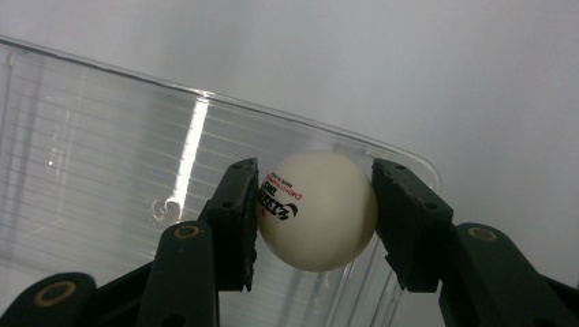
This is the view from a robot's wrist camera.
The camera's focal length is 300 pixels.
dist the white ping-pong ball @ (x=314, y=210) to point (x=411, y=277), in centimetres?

2.7 centimetres.

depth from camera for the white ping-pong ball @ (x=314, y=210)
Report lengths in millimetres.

75 millimetres.

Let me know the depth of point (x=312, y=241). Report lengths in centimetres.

7.5 centimetres.

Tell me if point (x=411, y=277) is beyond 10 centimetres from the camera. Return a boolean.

False

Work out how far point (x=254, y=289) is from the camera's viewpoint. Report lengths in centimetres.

20.3 centimetres.

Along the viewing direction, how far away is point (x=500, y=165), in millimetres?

178 millimetres.

